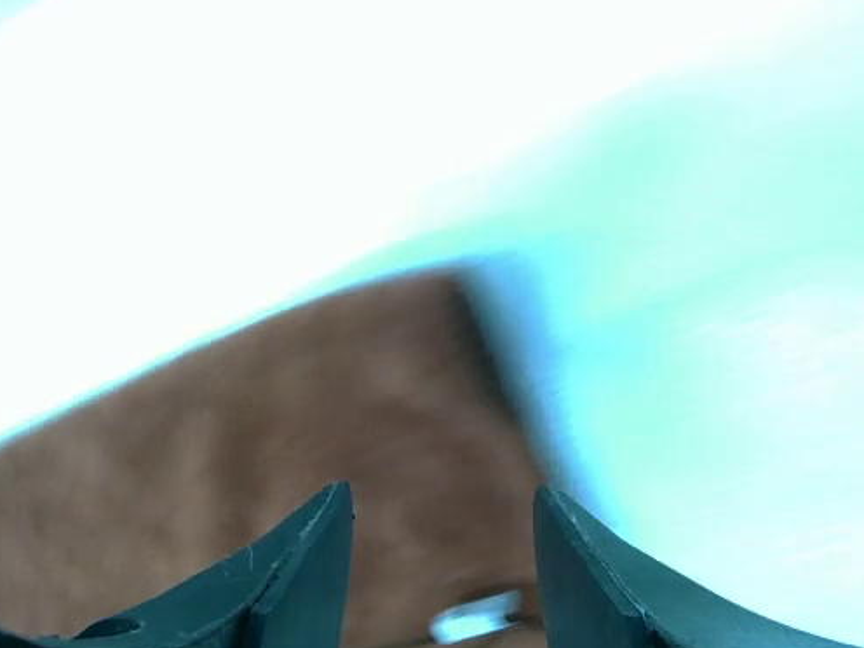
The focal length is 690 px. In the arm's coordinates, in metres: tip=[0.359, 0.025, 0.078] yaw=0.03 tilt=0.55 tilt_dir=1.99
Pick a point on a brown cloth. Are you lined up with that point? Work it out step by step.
Brown cloth: at (370, 389)
Spot straight below the gripper: (494, 396)
Error right in the picture ≈ -0.041 m
Error up in the picture ≈ -0.001 m
Picture right, in the arm's axes = (cos(yaw), sin(yaw)) = (cos(0.03), sin(0.03)) = (1.000, 0.030)
Picture up, in the arm's axes = (-sin(yaw), cos(yaw)) = (-0.030, 1.000)
Move = error right × picture right + error up × picture up = -0.041 × (1.000, 0.030) + (-0.001) × (-0.030, 1.000) = (-0.041, -0.002) m
New position = tip + move = (0.359, 0.025) + (-0.041, -0.002) = (0.318, 0.023) m
Distance to move = √((-0.041)² + (-0.002)²) = 0.041 m
Lined up (within 0.02 m)? 0.041 ≥ 0.02, so no
